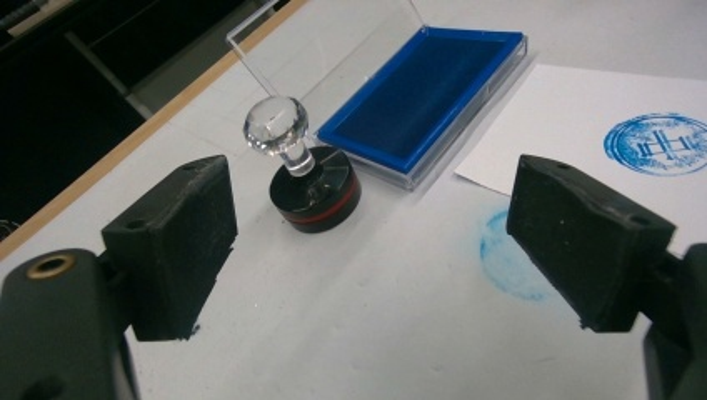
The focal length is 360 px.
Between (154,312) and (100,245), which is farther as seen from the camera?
(100,245)

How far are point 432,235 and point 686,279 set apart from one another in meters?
0.128

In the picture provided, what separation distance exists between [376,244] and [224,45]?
1.755 m

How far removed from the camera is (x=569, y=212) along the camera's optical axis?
0.081 m

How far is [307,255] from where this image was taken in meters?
0.209

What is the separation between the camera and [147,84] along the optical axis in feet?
4.925

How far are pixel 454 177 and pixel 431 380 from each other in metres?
0.108

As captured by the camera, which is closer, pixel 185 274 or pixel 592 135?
pixel 185 274

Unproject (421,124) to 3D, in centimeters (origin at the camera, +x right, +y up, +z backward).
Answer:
(4.2, 4.7, -22.3)

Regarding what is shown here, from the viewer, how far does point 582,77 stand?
217mm

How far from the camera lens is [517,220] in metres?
0.100

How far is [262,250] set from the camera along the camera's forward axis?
22.4cm

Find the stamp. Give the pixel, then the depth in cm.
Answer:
[307, 170], 20.6 cm

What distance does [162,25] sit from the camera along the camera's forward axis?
147.6 cm

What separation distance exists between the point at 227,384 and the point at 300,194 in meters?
0.104

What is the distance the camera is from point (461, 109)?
0.718 feet

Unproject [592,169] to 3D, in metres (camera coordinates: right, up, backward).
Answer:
(0.119, 0.015, -0.178)

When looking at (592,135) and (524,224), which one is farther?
(592,135)
